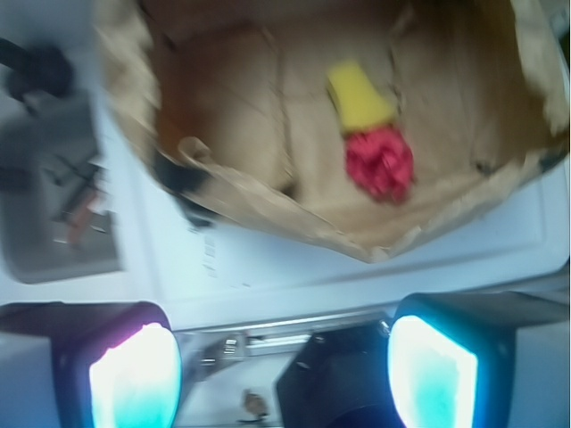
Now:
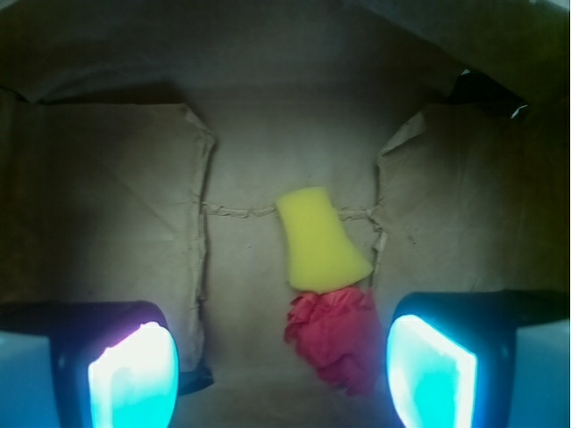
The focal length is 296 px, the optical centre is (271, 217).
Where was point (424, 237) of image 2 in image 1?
[434, 95]
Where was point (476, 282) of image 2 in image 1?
[478, 121]
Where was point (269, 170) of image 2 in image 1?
[320, 66]
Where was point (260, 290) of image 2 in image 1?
[323, 146]
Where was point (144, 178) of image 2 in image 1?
[240, 83]
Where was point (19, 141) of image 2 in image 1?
[160, 70]
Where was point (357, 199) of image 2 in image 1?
[382, 76]
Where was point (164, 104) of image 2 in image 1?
[247, 34]
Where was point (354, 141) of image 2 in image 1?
[374, 37]
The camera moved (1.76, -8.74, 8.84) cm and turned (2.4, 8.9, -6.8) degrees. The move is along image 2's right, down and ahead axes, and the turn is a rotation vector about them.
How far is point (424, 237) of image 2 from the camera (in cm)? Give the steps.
In image 1: (434, 95)
Lens distortion: too large to triangulate
Depth ≈ 17.0 cm
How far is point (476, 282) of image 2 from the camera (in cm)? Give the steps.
In image 1: (478, 121)
Lens distortion: too large to triangulate
Depth ≈ 16.6 cm
